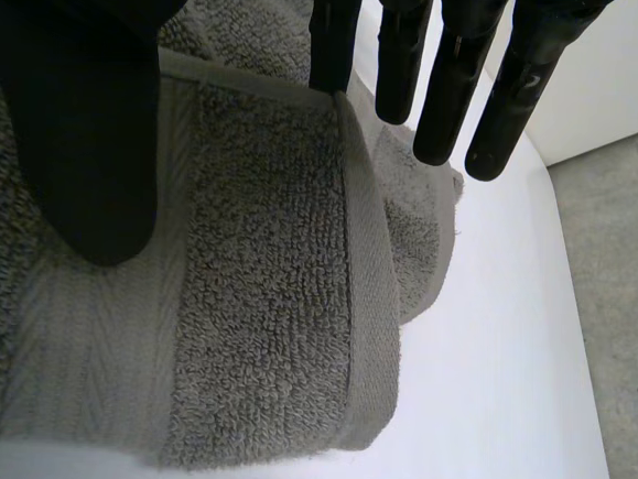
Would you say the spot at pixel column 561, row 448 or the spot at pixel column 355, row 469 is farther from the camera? The spot at pixel column 561, row 448.
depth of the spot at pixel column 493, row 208 Around 45.9 cm.
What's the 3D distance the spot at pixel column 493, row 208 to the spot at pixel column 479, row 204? Around 3.8 cm.
